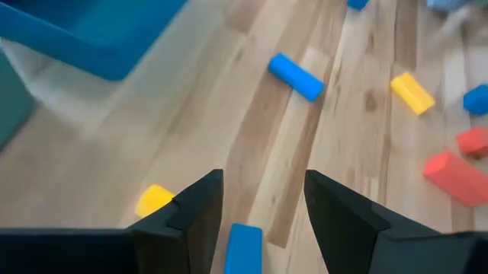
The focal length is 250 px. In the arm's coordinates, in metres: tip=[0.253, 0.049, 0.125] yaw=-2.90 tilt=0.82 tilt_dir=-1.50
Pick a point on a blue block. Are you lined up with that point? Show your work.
Blue block: at (242, 247)
Where the gripper would land if it went straight down: (230, 223)
Gap right in the image ≈ 0.010 m
Gap up in the image ≈ -0.021 m
Image right, in the arm's axes = (cos(yaw), sin(yaw)) = (cos(-2.90), sin(-2.90)) = (-0.971, -0.239)
Image up, in the arm's axes = (-sin(yaw), cos(yaw)) = (0.239, -0.971)
Move = gap right × image right + gap up × image up = 0.010 × (-0.971, -0.239) + (-0.021) × (0.239, -0.971) = (-0.015, 0.018) m
Goal = tip + move = (0.253, 0.049) + (-0.015, 0.018) = (0.238, 0.067) m
Distance to move = √((-0.015)² + 0.018²) = 0.023 m
Lined up (within 0.02 m)? 0.023 ≥ 0.02, so no
